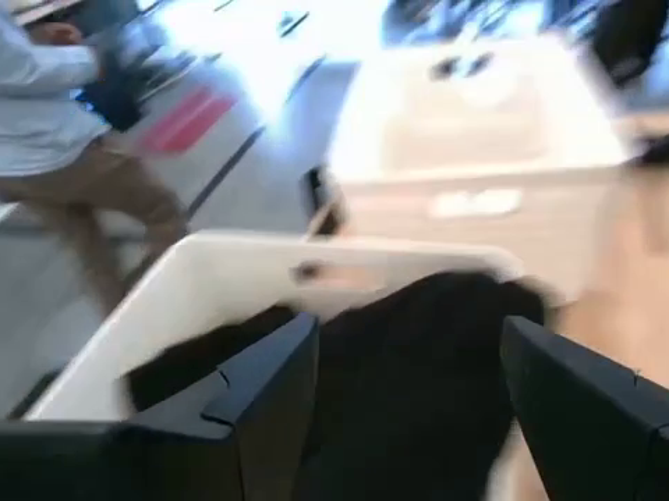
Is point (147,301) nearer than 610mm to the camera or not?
yep
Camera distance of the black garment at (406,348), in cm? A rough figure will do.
About 32cm from the camera.
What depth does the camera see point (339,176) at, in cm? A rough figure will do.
Close to 46cm.
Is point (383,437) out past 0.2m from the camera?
yep
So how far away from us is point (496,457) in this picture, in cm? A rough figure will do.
Point (496,457) sits about 27cm away.
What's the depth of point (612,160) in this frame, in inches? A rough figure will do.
It's 15in away.
